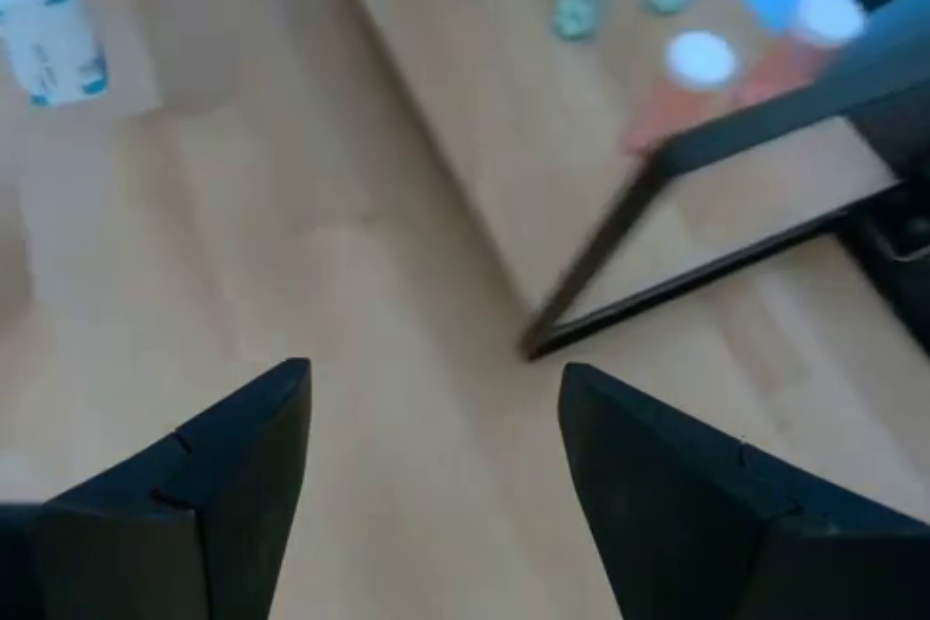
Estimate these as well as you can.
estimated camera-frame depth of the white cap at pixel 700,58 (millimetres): 253
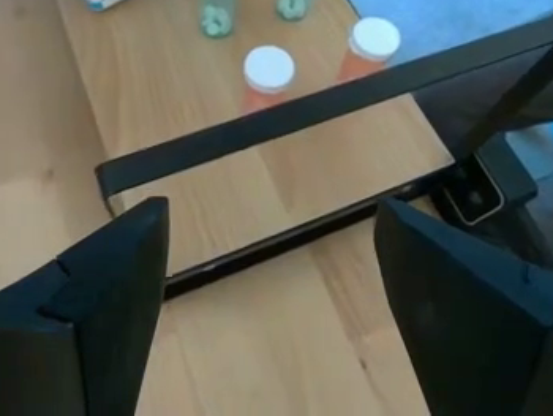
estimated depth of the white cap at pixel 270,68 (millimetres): 265
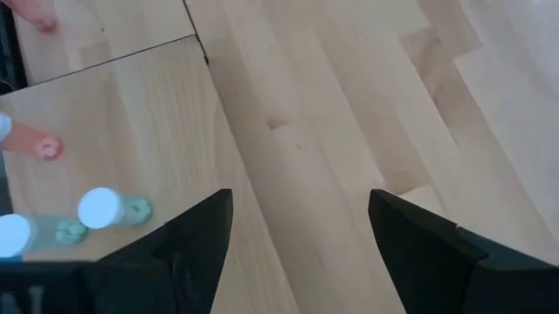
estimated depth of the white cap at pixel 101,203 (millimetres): 184
